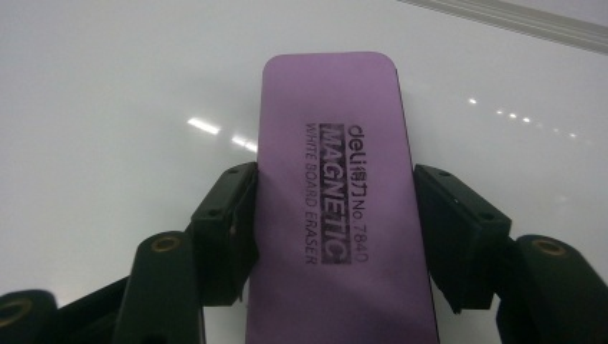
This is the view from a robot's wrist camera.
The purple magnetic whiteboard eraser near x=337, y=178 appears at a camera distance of 8.8 cm.
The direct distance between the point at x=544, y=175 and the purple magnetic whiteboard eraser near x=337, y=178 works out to 9.9 cm.
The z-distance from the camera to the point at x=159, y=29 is 16.9 cm.
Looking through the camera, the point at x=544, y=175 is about 12.9 cm away.
